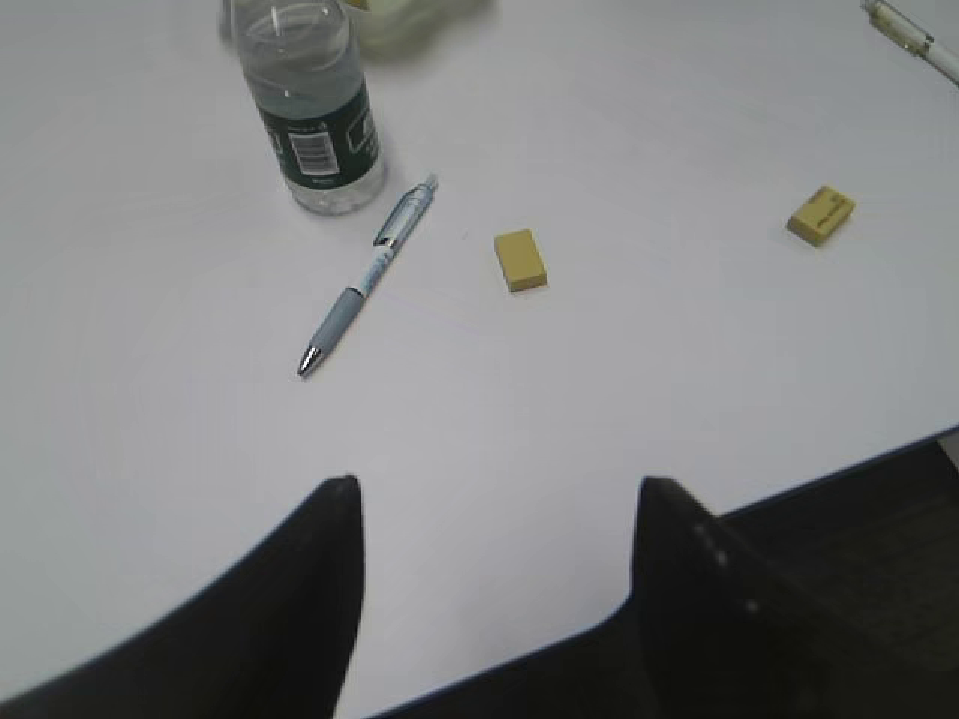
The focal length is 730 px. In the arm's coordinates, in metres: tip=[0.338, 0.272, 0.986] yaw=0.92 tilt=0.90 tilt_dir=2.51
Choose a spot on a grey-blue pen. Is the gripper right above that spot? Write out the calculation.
Grey-blue pen: at (414, 202)
Spot straight below the gripper: (495, 675)
Offset right in the image ≈ -0.048 m
Offset up in the image ≈ 0.254 m
Image right, in the arm's axes = (cos(yaw), sin(yaw)) = (cos(0.92), sin(0.92)) = (0.606, 0.796)
Image up, in the arm's axes = (-sin(yaw), cos(yaw)) = (-0.796, 0.606)
Move = offset right × image right + offset up × image up = -0.048 × (0.606, 0.796) + 0.254 × (-0.796, 0.606) = (-0.231, 0.116) m
Goal = tip + move = (0.338, 0.272) + (-0.231, 0.116) = (0.107, 0.388) m
Length of the move = √((-0.231)² + 0.116²) = 0.258 m
Lined up (within 0.02 m)? 0.258 ≥ 0.02, so no
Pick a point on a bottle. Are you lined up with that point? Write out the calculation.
Bottle: at (294, 45)
Spot straight below the gripper: (495, 675)
Offset right in the image ≈ -0.095 m
Offset up in the image ≈ 0.262 m
Image right, in the arm's axes = (cos(yaw), sin(yaw)) = (cos(0.92), sin(0.92)) = (0.606, 0.796)
Image up, in the arm's axes = (-sin(yaw), cos(yaw)) = (-0.796, 0.606)
Move = offset right × image right + offset up × image up = -0.095 × (0.606, 0.796) + 0.262 × (-0.796, 0.606) = (-0.266, 0.083) m
Goal = tip + move = (0.338, 0.272) + (-0.266, 0.083) = (0.072, 0.355) m
Length of the move = √((-0.266)² + 0.083²) = 0.279 m
Lined up (within 0.02 m)? 0.279 ≥ 0.02, so no
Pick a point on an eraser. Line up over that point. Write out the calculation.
Eraser: at (517, 253)
Spot straight below the gripper: (495, 675)
Offset right in the image ≈ 0.012 m
Offset up in the image ≈ 0.210 m
Image right, in the arm's axes = (cos(yaw), sin(yaw)) = (cos(0.92), sin(0.92)) = (0.606, 0.796)
Image up, in the arm's axes = (-sin(yaw), cos(yaw)) = (-0.796, 0.606)
Move = offset right × image right + offset up × image up = 0.012 × (0.606, 0.796) + 0.210 × (-0.796, 0.606) = (-0.160, 0.137) m
Goal = tip + move = (0.338, 0.272) + (-0.160, 0.137) = (0.178, 0.409) m
Length of the move = √((-0.160)² + 0.137²) = 0.211 m
Lined up to begin with (within 0.02 m)? 0.211 ≥ 0.02, so no
